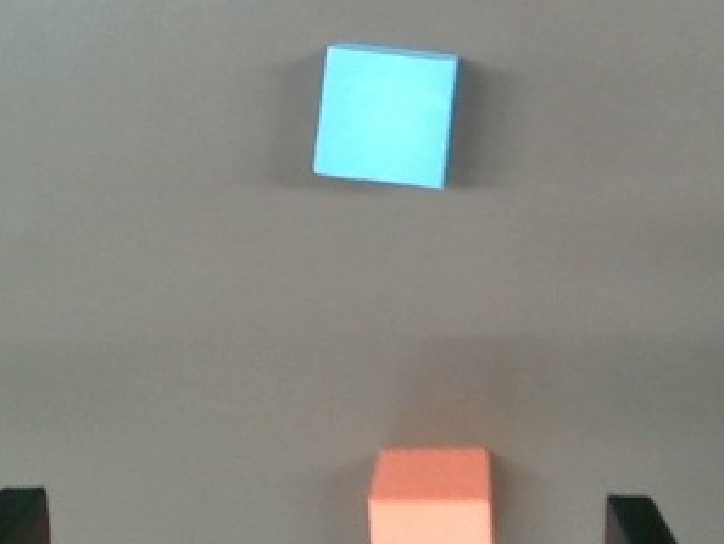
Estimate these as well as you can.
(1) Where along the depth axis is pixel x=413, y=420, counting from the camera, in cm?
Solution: Roughly 53.5 cm.
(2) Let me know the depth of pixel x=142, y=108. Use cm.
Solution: Roughly 50.3 cm.
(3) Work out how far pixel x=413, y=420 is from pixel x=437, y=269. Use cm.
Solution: Roughly 8.8 cm.
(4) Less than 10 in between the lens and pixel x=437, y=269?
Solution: No.
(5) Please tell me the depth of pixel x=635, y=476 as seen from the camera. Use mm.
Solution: Roughly 529 mm.
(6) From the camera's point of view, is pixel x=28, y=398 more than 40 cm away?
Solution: Yes.
